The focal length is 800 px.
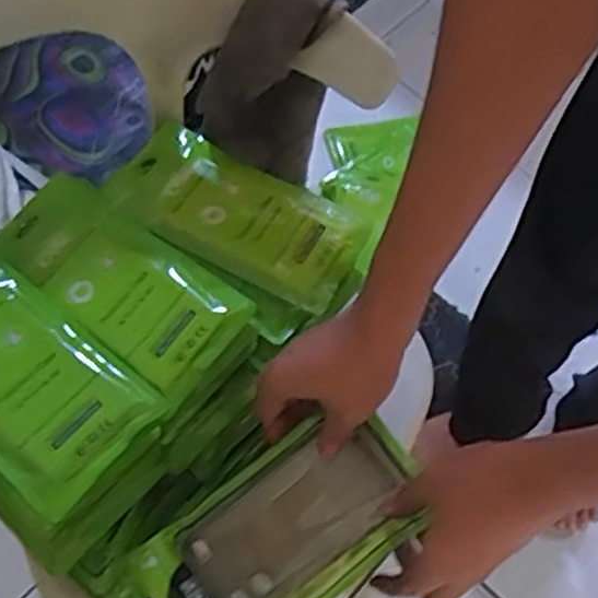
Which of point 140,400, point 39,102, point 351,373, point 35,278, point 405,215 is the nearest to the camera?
point 405,215

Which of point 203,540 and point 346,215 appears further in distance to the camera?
point 346,215

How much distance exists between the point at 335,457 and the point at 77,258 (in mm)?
256

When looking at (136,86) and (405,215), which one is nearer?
(405,215)

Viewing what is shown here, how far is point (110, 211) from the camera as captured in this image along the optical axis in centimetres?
65.4

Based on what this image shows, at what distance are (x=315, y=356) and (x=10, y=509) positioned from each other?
24.0cm

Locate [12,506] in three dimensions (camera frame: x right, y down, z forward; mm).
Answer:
(-199, 144, 544)

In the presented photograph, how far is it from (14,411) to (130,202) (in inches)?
8.18

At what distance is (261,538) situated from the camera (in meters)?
0.562

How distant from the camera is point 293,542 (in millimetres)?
558

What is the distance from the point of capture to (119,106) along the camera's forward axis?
4.481ft

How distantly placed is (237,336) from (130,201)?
0.520 ft

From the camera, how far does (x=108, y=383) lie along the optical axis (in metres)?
0.562

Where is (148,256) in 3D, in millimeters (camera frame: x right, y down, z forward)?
(-121, -34, 633)

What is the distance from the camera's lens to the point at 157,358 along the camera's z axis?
22.96 inches

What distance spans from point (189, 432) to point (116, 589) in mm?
130

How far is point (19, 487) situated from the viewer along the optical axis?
1.725ft

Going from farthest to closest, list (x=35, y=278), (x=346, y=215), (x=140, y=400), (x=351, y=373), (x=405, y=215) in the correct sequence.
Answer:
(x=346, y=215)
(x=35, y=278)
(x=140, y=400)
(x=351, y=373)
(x=405, y=215)

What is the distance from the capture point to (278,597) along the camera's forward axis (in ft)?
1.829

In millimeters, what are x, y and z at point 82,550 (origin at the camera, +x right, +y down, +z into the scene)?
(-154, 179, 561)

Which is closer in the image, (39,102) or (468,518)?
(468,518)

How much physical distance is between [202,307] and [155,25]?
0.241 meters

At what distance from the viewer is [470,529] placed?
1.552 ft
